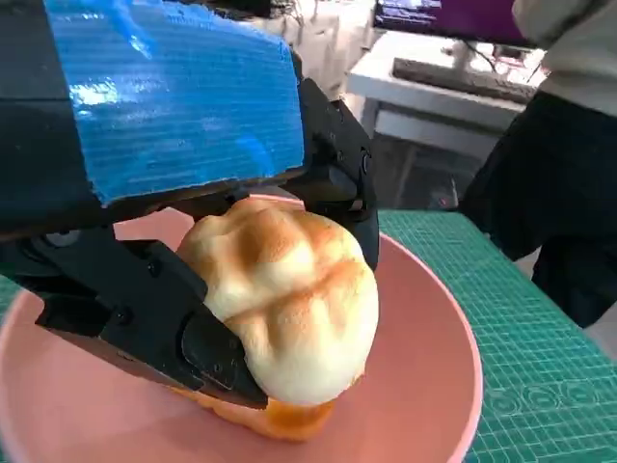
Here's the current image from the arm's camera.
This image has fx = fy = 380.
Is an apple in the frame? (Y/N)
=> N
Quick one: depth of the orange bread located at column 270, row 420? Measure in inches. No need to be exact. Answer in a sentence.
=> Seen from the camera, the orange bread located at column 270, row 420 lies at a depth of 7 inches.
Are the camera and the spot at column 526, row 306 separated by more than 9 inches? (Y/N)
=> Y
What's the distance to the spot at column 554, row 401 from the camera position? Measure in inches. No need to be exact. Answer in a sentence.
=> From the lens, the spot at column 554, row 401 is about 10 inches away.
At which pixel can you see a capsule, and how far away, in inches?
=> I can't tell, because I don't see any capsule.
